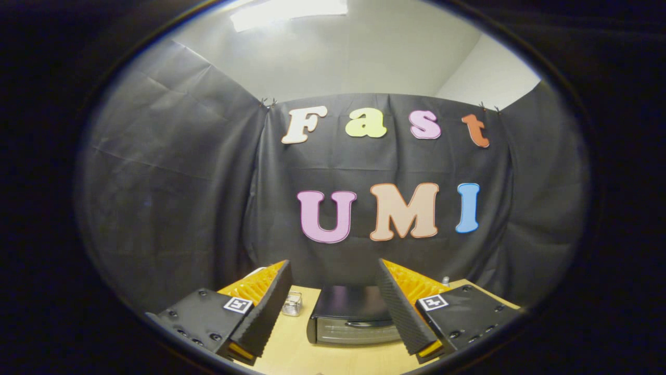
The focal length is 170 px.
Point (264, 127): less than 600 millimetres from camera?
Nope.

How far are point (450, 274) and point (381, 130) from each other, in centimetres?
101.9 centimetres.

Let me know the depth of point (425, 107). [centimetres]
85.7 centimetres.

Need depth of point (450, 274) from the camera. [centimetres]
68.3 centimetres.

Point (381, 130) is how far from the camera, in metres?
0.890 metres.

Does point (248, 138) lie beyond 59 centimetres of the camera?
Yep.

